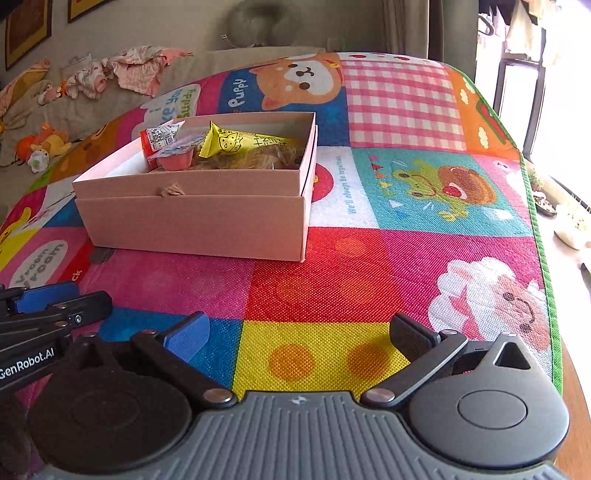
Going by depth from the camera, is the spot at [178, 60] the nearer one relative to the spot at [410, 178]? no
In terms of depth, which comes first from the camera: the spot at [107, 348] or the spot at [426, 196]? It looks like the spot at [107, 348] is nearer.
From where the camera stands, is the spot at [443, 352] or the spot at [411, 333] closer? The spot at [443, 352].
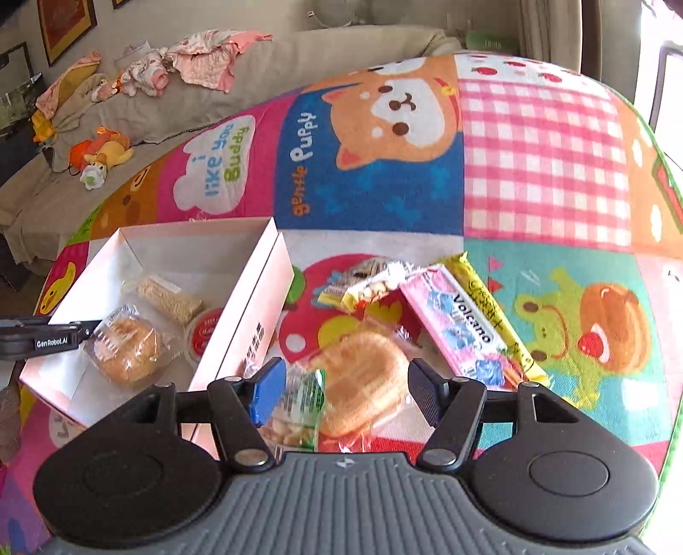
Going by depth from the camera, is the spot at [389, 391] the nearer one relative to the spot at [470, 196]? yes
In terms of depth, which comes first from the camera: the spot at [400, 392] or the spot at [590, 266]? It looks like the spot at [400, 392] is nearer.
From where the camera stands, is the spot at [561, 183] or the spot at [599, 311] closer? The spot at [599, 311].
